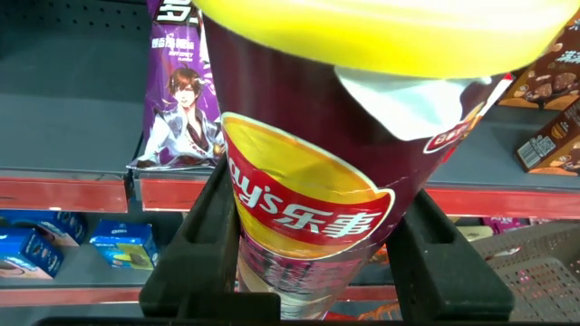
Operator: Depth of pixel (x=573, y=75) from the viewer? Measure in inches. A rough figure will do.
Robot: 19
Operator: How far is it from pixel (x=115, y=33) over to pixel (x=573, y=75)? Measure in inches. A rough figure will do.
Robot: 30
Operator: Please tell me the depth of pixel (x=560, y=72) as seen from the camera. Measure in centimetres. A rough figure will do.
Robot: 48
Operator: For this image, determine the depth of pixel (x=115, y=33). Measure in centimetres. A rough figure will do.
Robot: 50
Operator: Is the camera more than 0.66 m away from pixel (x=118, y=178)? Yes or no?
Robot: no
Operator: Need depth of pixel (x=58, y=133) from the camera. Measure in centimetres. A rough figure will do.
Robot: 36
